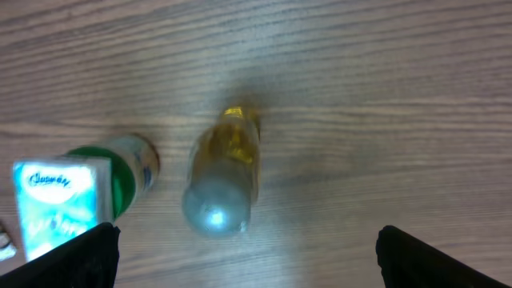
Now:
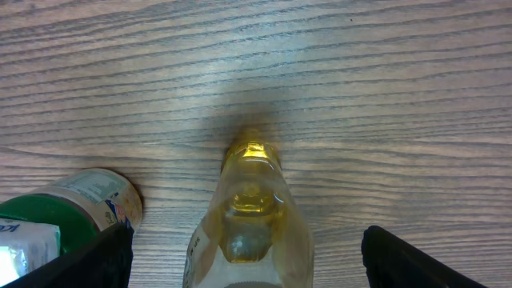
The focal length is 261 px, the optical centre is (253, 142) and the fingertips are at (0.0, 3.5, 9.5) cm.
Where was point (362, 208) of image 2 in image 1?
[324, 158]
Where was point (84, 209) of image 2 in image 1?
[121, 156]
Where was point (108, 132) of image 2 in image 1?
[130, 106]
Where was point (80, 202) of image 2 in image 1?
[118, 152]
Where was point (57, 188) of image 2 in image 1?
[101, 143]
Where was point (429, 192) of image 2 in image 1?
[375, 143]
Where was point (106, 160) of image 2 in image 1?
[129, 127]
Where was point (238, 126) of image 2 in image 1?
[227, 97]
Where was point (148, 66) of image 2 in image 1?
[157, 55]
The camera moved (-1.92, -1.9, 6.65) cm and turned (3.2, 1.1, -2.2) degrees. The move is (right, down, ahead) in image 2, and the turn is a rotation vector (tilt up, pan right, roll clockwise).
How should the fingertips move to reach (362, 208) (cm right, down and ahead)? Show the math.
Match in image 1: (324, 158)
Lens distortion: small
With the camera's turn undone = (324, 158) rotated by (-3.2, -1.1, 2.2) degrees = (318, 175)
Shift in x = 318 − 362 = -44 px
Pixels from centre = 318 − 253 = 65 px
Depth = (focal length × move right − pixels from centre × move ahead) / shift = (261 × (-1.92) − 65 × 6.65) / (-44) = (-501.12 − 432.25) / (-44) = -933.37 / (-44) = 21.2 cm
Right of the camera ≈ 9.0 cm
Down from the camera ≈ 5.4 cm
Offset = (right, down, depth) − fingertips = (9.0, 5.4, 21.2) − (0.0, 3.5, 9.5) = (9.0, 1.9, 11.7) cm
Between the fingers? no
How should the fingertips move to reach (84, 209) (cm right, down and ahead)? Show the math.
Match in image 1: (121, 156)
Lens distortion: small
With the camera's turn undone = (121, 156) rotated by (-3.2, -1.1, 2.2) degrees = (113, 166)
Shift in y = 166 − 209 = -43 px
Pixels from centre = 166 − 142 = 24 px
Depth = (focal length × move down − pixels from centre × move ahead) / shift = (261 × (-1.9) − 24 × 6.65) / (-43) = (-495.9 − 159.6) / (-43) = -655.5 / (-43) = 15.2 cm
Right of the camera ≈ -10.0 cm
Down from the camera ≈ 4.0 cm
Offset = (right, down, depth) − fingertips = (-10.0, 4.0, 15.2) − (0.0, 3.5, 9.5) = (-10.0, 0.5, 5.7) cm
Between the fingers? no
